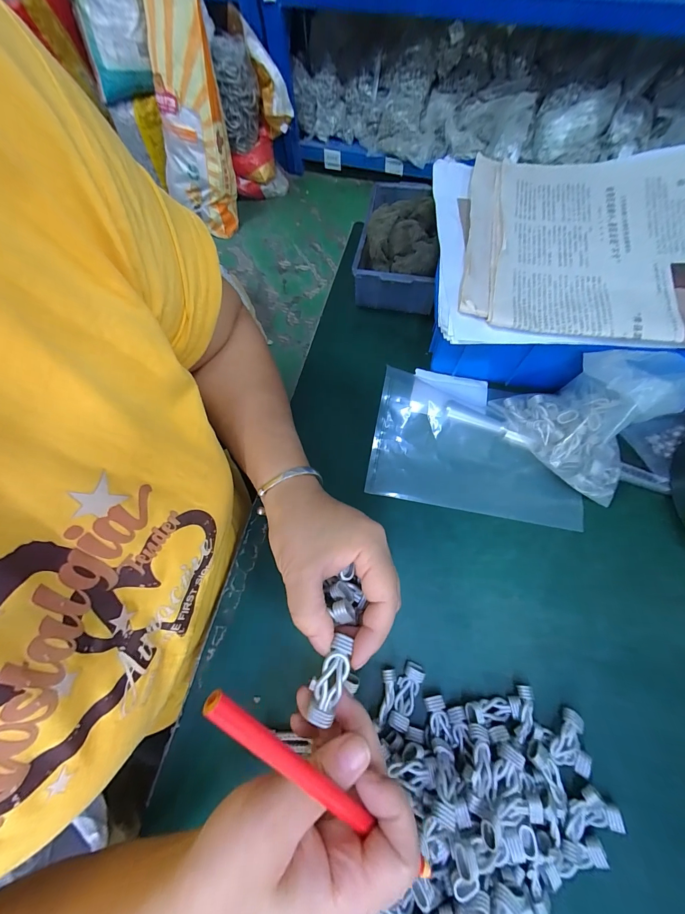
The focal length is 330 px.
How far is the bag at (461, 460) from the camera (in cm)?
31.6
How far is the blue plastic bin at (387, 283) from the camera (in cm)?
37.5
